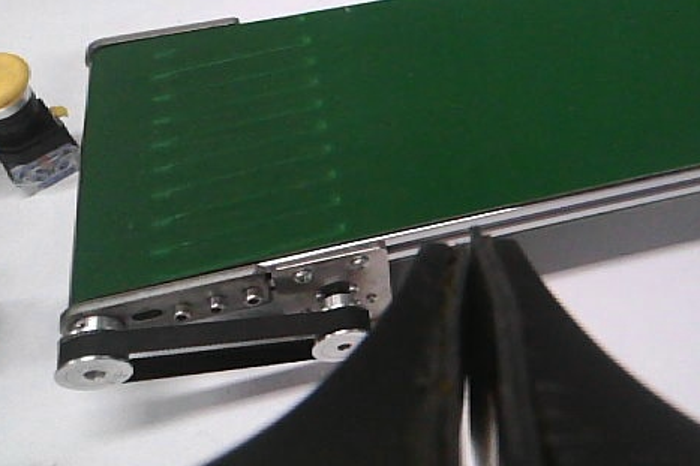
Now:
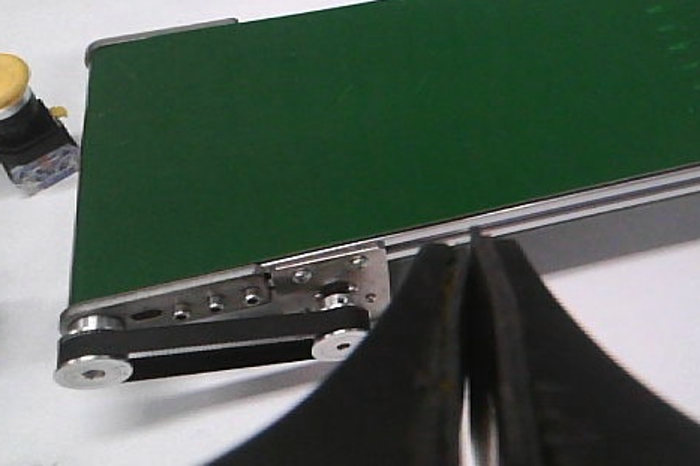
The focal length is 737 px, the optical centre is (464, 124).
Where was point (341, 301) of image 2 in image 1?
[342, 302]
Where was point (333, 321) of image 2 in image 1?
[334, 321]
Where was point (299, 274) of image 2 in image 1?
[299, 275]
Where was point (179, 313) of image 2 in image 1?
[179, 314]
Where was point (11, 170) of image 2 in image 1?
[11, 169]
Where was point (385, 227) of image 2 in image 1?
[386, 227]
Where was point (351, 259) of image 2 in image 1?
[352, 260]
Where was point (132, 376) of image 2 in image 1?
[133, 377]
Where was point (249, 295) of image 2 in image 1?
[250, 296]
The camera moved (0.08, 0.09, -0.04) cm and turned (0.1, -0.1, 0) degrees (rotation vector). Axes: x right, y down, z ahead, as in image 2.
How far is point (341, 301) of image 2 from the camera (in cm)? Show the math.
Match in image 1: (342, 302)
Lens distortion: small
With the camera's turn undone = (342, 302) rotated by (-0.1, 0.1, 0) degrees = (343, 303)
Disparity in x = 343 − 341 = 2 px, too small to triangulate
Depth ≈ 32.8 cm
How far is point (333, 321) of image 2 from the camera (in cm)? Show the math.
Match in image 1: (334, 321)
Lens distortion: small
With the camera's turn undone = (334, 321) rotated by (-0.1, 0.1, 0) degrees = (335, 322)
Disparity in x = 335 − 333 = 2 px, too small to triangulate
Depth ≈ 32.2 cm
